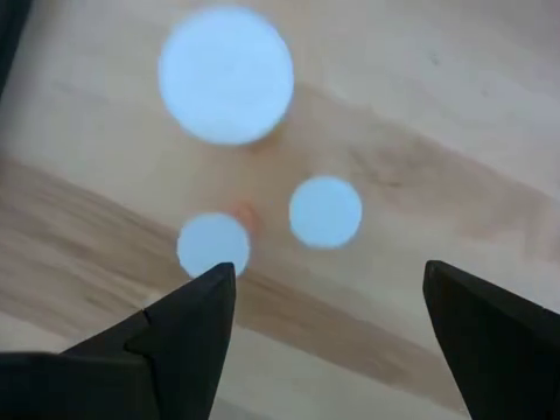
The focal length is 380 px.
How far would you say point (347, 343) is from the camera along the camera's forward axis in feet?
0.69

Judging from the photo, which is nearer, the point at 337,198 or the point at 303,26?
the point at 337,198

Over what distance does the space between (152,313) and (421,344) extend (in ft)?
0.59

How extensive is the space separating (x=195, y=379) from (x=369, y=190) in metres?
0.15

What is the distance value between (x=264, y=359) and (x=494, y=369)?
159 mm

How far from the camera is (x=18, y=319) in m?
0.21

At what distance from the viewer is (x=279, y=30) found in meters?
0.19

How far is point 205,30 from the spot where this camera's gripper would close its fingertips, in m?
0.09

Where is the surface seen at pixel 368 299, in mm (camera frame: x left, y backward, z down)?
(-49, -207, 50)

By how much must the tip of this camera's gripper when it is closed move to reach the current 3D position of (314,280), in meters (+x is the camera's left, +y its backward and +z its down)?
(-0.004, -0.098, 0.019)

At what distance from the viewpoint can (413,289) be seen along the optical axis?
206mm

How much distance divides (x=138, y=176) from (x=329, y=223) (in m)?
0.12

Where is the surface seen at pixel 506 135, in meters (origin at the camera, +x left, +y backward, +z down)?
(-0.121, -0.196, -0.040)

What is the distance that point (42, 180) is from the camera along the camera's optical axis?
20.4cm

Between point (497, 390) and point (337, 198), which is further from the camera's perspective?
point (337, 198)

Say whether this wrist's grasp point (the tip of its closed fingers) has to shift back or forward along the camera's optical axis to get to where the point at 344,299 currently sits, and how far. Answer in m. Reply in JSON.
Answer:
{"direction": "forward", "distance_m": 0.099}

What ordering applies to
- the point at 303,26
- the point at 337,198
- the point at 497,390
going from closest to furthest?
the point at 497,390 < the point at 337,198 < the point at 303,26

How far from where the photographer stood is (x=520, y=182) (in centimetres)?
19.8

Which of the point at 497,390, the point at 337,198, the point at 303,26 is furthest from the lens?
the point at 303,26

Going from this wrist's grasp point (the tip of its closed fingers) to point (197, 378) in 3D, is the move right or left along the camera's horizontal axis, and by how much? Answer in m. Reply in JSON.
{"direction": "left", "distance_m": 0.031}

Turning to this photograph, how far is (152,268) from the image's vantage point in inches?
8.18

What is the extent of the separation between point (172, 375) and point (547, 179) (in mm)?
215

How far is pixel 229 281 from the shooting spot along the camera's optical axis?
97 millimetres

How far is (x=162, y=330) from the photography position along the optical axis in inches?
2.63

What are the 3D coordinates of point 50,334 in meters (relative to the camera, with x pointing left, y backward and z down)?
(0.127, -0.213, 0.069)

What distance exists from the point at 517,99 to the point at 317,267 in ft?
0.45
